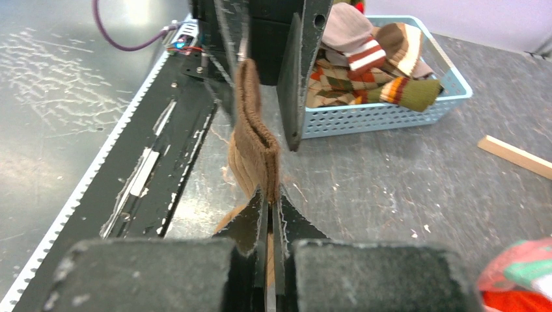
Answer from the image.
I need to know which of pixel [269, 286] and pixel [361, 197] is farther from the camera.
Pixel [361, 197], it's more distant.
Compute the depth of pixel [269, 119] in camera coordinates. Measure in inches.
Looks like 18.3 inches.
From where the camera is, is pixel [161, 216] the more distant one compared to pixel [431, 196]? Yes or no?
no
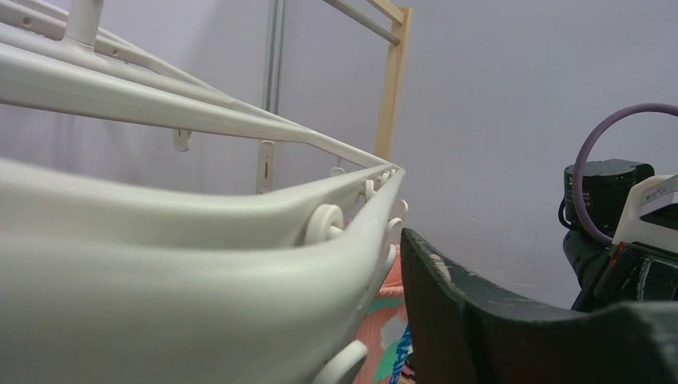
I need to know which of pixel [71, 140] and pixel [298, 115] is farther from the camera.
Pixel [298, 115], it's more distant.
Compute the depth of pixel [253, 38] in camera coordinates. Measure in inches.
Looks like 27.4 inches.
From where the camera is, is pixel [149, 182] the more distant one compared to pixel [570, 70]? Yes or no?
no
